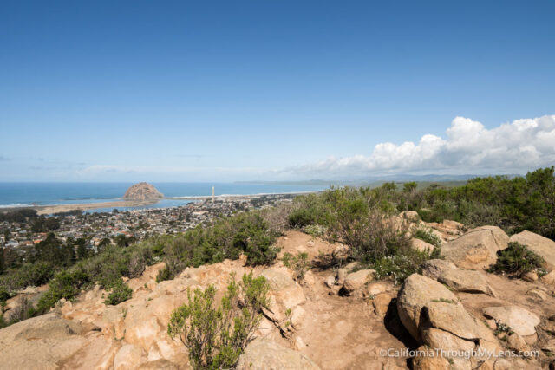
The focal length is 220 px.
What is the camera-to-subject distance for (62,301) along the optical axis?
911cm

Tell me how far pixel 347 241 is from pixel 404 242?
1772mm

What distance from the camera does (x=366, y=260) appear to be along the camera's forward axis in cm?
721

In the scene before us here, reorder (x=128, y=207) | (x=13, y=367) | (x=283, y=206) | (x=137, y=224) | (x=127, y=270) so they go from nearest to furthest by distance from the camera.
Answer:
1. (x=13, y=367)
2. (x=127, y=270)
3. (x=283, y=206)
4. (x=137, y=224)
5. (x=128, y=207)

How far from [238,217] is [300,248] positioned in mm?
3825

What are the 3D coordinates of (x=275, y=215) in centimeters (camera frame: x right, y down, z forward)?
(-13, 179, 1314)

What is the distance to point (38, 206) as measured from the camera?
57.4 metres

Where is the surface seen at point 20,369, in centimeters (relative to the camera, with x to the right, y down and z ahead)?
(-498, 357, 431)

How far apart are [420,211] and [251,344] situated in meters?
14.4

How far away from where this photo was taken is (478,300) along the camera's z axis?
4.75m

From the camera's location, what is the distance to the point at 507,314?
4023 millimetres

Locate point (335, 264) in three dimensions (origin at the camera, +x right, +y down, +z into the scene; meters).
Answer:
(2.10, 2.91, 8.12)

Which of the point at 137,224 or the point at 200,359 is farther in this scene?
the point at 137,224

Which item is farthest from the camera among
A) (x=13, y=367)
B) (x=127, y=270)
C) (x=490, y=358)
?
(x=127, y=270)

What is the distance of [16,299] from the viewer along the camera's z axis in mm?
10594

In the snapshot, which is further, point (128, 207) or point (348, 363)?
point (128, 207)

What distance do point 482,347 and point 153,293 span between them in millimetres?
7898

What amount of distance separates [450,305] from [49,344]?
27.6ft

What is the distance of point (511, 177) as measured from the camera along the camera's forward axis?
703 inches

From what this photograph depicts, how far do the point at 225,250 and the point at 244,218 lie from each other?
6.61ft

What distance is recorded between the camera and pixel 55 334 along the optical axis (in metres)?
5.63

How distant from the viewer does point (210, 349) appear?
12.5 feet
